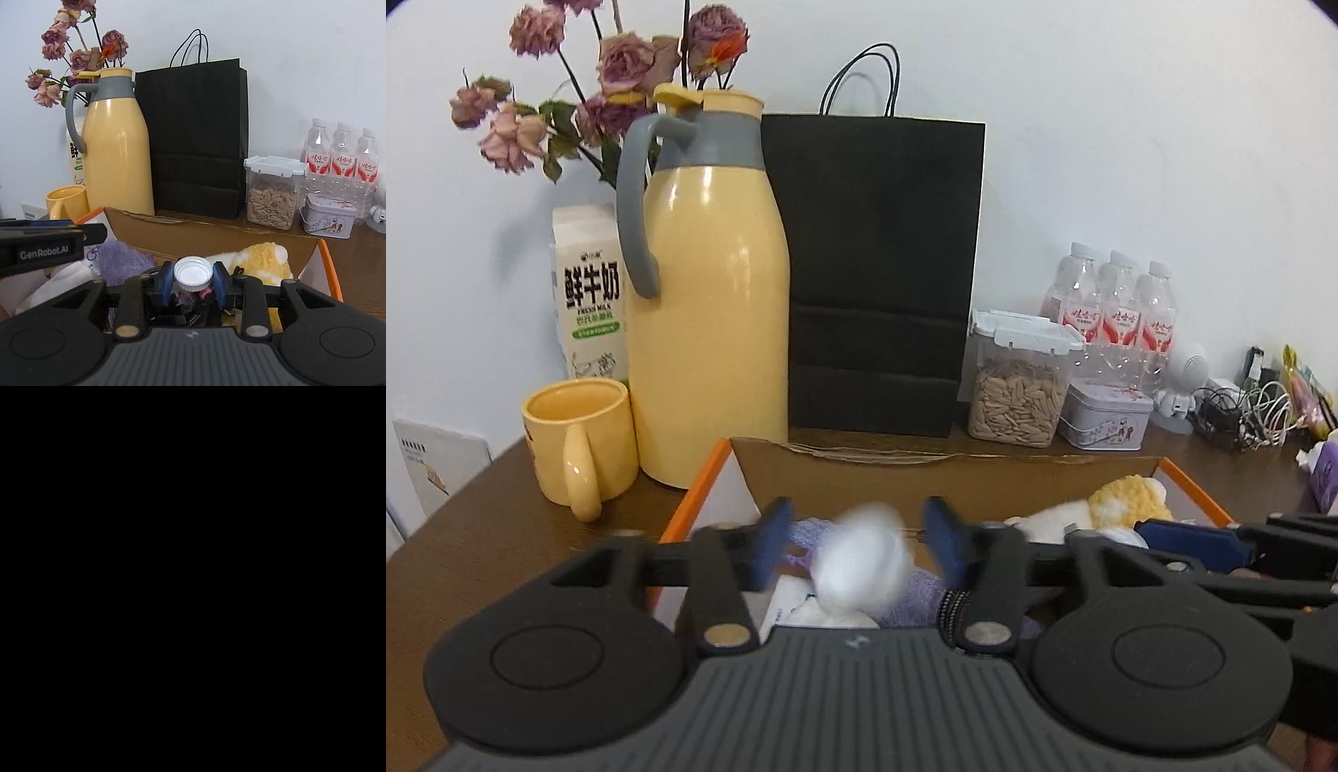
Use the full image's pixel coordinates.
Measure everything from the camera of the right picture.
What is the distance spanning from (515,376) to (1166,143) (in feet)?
3.511

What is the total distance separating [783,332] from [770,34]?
40.8 centimetres

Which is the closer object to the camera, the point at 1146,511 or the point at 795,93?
the point at 1146,511

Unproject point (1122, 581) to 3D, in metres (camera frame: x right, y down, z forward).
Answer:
(0.056, 0.039, 0.077)

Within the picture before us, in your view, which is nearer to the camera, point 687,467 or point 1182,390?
point 687,467

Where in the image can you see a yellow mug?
[580, 446]

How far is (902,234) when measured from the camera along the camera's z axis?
407 mm

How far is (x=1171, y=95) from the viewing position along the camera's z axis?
15.93 inches

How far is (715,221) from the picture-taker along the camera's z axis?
0.919ft

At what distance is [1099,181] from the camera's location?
47.0 centimetres

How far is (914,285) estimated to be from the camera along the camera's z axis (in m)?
0.423

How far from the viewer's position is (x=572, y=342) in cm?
36.8

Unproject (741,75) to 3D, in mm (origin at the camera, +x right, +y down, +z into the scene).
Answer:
(-148, -402, 432)

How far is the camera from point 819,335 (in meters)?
0.446

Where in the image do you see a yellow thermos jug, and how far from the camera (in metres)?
[710,298], 0.293 metres

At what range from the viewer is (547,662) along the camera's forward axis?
0.043 m

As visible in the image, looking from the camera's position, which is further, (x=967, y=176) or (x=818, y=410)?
(x=818, y=410)

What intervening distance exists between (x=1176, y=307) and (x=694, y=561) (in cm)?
62.9

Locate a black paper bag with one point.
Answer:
(881, 267)

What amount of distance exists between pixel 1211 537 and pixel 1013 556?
123 mm

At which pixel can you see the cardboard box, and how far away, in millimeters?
(922, 475), 287 millimeters
